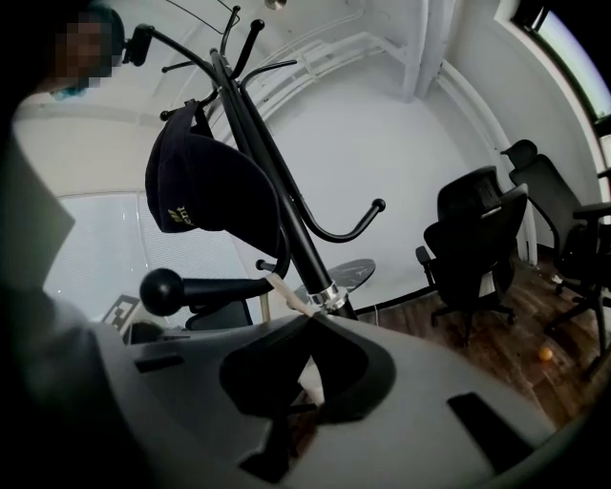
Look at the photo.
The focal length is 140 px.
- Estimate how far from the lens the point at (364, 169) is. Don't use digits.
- one hundred thirty-two centimetres
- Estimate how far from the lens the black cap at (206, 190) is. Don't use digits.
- eleven centimetres
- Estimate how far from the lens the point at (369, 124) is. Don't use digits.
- one hundred twenty-two centimetres
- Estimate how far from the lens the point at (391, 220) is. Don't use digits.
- one hundred twenty-nine centimetres
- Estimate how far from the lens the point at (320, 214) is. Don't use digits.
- one hundred fifty-seven centimetres
